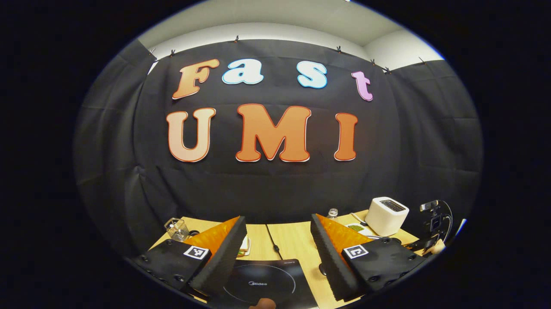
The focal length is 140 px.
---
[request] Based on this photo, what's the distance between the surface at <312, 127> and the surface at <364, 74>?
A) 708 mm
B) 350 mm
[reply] A
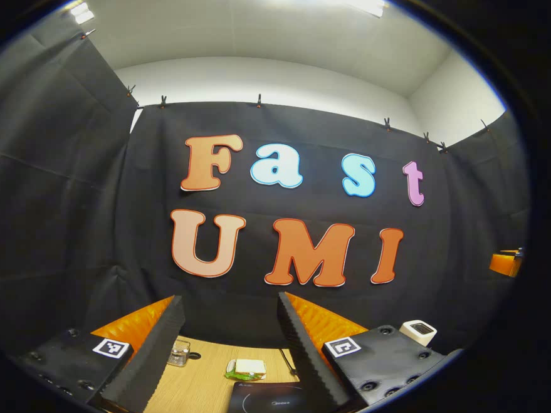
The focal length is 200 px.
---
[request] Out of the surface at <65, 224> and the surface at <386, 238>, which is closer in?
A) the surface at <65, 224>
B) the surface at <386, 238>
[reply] A
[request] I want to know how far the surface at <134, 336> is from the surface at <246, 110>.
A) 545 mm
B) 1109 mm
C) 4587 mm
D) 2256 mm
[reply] B
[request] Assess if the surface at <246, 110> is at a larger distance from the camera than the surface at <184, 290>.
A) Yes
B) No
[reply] A
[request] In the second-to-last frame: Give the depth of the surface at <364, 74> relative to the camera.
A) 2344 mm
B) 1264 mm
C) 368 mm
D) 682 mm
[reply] D
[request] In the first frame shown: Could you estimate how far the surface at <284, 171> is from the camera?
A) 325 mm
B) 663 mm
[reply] B
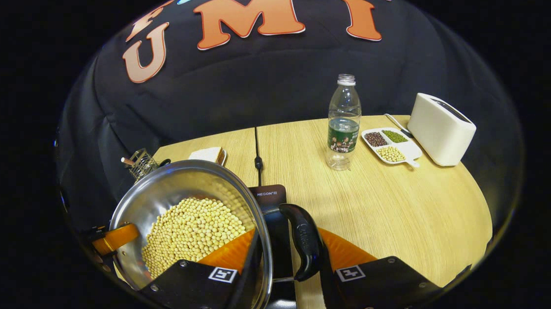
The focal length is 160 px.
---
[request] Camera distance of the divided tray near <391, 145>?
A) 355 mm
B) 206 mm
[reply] A
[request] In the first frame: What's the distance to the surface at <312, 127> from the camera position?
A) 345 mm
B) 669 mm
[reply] B
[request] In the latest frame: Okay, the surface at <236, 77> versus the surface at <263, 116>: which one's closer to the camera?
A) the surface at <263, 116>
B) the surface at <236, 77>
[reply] B
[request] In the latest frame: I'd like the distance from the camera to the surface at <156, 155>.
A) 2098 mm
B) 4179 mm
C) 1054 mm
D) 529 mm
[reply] D
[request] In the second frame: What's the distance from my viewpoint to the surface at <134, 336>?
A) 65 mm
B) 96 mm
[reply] A
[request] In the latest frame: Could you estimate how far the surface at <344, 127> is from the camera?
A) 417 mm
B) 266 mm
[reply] B
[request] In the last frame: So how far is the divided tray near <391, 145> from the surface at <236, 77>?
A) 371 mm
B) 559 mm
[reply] B
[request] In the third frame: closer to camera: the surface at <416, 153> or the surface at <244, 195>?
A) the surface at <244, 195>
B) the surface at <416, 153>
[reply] A
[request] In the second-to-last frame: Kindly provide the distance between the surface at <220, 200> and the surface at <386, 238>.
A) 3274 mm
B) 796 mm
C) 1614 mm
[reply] B
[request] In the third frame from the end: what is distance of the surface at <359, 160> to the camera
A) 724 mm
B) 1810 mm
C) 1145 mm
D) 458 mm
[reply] A
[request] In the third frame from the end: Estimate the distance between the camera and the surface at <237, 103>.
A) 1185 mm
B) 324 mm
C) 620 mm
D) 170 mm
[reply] C
